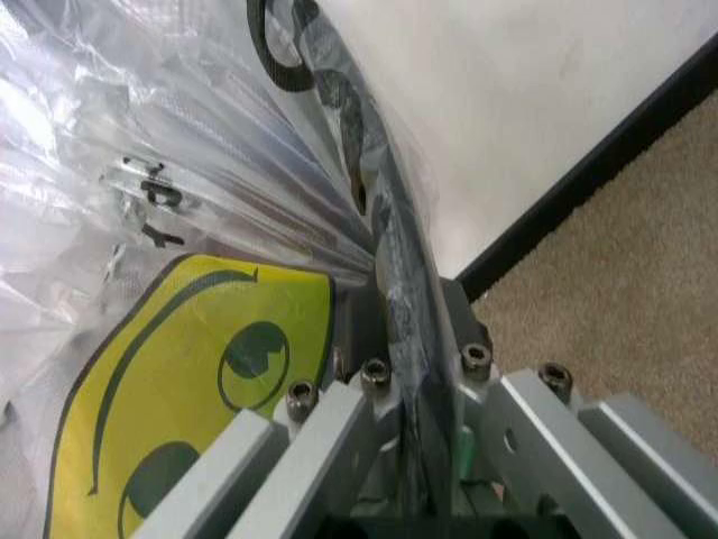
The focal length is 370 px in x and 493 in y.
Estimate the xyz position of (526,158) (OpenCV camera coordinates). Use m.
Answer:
(0.221, -0.108, 0.466)

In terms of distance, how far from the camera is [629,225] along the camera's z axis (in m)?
0.452

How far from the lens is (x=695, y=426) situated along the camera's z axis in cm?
34.1

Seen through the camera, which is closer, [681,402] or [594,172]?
[681,402]

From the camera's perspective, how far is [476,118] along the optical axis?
0.432m

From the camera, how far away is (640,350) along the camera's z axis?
0.394 m

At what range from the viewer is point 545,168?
0.476 m

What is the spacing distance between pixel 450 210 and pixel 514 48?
0.161 meters

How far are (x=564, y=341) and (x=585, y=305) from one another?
0.138 ft

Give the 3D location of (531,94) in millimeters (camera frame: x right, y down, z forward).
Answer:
(207, -156, 426)

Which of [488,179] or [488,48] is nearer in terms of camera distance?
[488,48]

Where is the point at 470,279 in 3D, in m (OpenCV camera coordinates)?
(0.173, 0.009, 0.547)

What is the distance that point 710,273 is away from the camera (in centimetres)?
37.7

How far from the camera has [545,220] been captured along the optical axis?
51.0 cm

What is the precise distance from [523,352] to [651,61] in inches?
11.82

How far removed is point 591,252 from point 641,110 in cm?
14.2

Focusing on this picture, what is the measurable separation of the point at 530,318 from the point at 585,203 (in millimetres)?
143

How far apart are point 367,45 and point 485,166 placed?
191 millimetres

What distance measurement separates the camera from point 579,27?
395mm

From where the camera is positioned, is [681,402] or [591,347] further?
[591,347]

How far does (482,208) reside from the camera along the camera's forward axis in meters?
0.494
